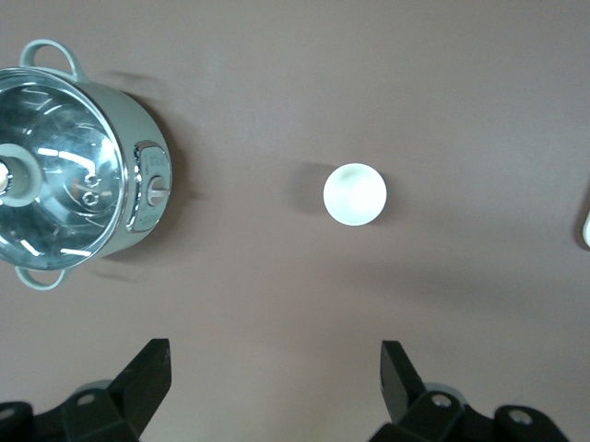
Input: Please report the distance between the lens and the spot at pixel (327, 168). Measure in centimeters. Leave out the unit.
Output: 52.3
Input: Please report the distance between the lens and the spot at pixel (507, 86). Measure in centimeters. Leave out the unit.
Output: 47.8
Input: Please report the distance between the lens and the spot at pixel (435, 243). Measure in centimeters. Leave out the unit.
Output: 52.5
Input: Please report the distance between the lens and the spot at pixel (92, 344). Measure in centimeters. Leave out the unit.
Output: 61.8
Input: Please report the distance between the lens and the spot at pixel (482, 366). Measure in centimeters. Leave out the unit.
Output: 55.0
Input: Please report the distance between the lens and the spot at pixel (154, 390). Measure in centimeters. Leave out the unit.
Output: 13.6
